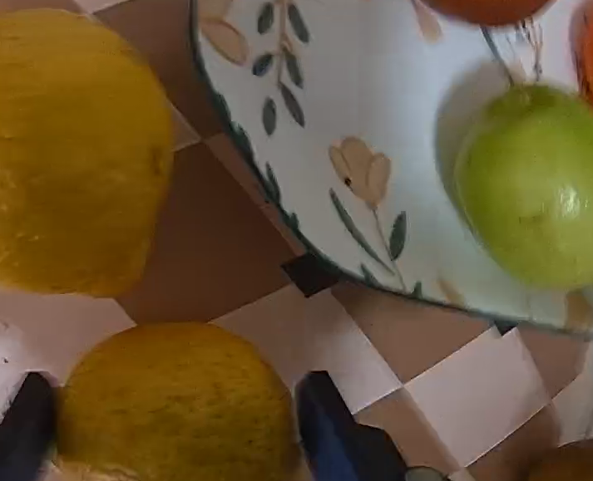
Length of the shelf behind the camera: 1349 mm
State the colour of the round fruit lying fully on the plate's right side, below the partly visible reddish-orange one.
That fruit is light green.
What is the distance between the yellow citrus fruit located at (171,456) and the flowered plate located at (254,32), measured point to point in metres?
0.107
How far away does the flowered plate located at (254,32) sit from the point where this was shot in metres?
0.131
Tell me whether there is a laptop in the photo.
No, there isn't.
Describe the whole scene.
A pale plate painted with flowers and leaves sits on a brown and white checked surface, holding a green fruit and parts of reddish-orange items. Large yellow fruits rest on the surface to the left and below. Dark gripper fingers are on either side of the lower yellow fruit.
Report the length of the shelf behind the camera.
The shelf behind the camera is 1349 mm long.
